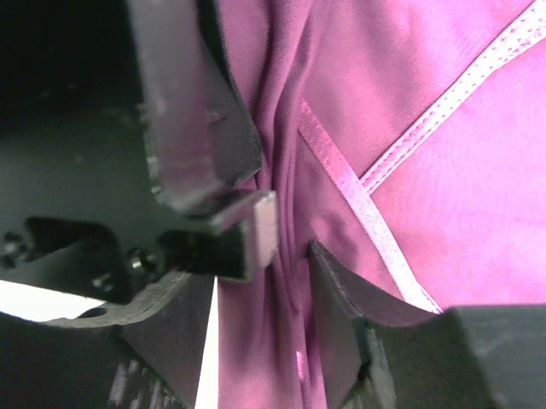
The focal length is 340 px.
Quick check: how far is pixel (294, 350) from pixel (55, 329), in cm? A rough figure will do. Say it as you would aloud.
Twelve centimetres.

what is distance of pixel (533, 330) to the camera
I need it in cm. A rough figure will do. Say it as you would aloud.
Three centimetres.

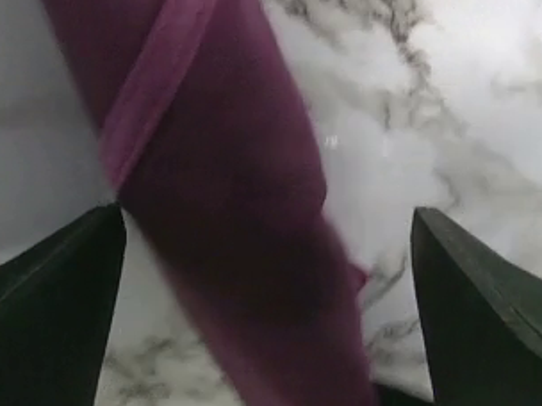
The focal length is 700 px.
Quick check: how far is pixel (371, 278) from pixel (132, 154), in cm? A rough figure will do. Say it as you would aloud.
Ten centimetres.

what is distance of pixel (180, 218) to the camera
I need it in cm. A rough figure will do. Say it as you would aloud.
Fifteen centimetres.

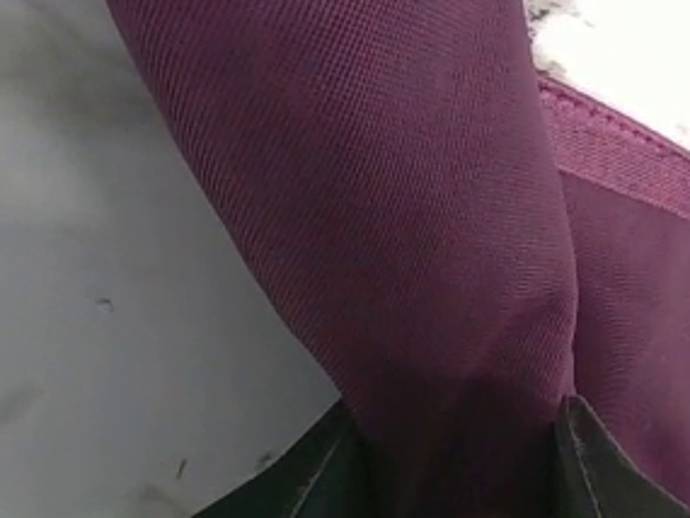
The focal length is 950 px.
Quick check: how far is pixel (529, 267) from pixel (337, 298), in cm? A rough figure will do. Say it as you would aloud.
Three centimetres.

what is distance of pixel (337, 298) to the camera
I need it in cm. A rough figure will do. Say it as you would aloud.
Twelve centimetres.

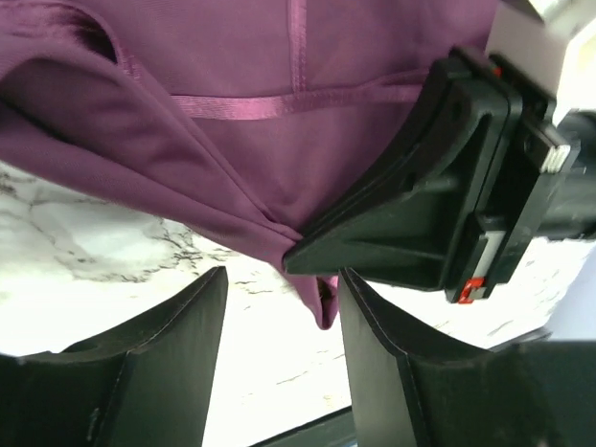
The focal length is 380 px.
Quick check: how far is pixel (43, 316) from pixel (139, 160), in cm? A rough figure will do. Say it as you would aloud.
Eight centimetres.

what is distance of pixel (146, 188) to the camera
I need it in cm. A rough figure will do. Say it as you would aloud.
Fourteen centimetres.

